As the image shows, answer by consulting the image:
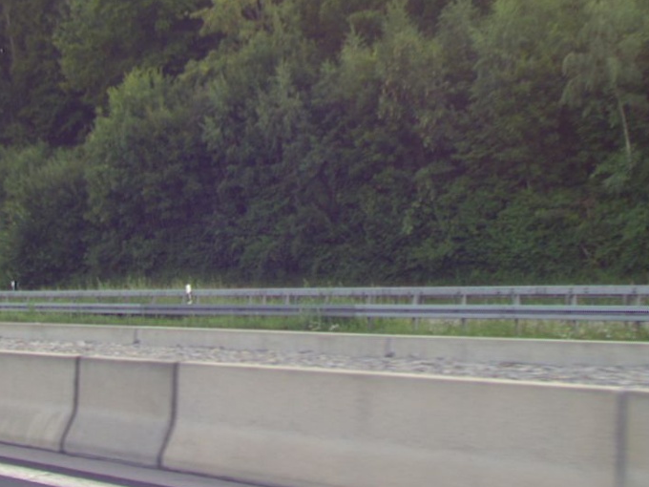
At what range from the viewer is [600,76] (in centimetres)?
3873

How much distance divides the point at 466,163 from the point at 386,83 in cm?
482

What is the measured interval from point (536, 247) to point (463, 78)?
8704 mm

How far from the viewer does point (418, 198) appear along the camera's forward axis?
139 feet

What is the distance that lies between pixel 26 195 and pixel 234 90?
1706cm

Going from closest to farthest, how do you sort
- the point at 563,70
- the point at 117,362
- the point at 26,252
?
the point at 117,362 < the point at 563,70 < the point at 26,252

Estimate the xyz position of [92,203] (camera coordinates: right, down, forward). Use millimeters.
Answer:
(-13557, -2279, 54279)

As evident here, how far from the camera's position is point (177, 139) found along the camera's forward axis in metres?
50.1

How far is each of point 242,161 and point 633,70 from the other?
18.6 metres

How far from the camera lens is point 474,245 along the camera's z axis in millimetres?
42330

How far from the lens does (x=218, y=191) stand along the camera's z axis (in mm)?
49908

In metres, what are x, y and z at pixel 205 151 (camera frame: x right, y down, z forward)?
(-6.35, -4.76, 50.16)

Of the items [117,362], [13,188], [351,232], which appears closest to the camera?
[117,362]

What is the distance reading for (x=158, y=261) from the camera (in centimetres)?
5308

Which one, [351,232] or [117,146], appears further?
[117,146]

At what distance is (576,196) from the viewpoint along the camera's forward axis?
41052 mm

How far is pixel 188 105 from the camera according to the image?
5021 cm

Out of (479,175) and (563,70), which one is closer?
(563,70)

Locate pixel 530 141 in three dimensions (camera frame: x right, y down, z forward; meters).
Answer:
(8.26, -4.04, 41.00)

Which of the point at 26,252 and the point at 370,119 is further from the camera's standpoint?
the point at 26,252

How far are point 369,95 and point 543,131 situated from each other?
25.1ft

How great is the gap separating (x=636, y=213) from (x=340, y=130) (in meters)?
14.7

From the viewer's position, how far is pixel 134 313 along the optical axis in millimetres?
29560
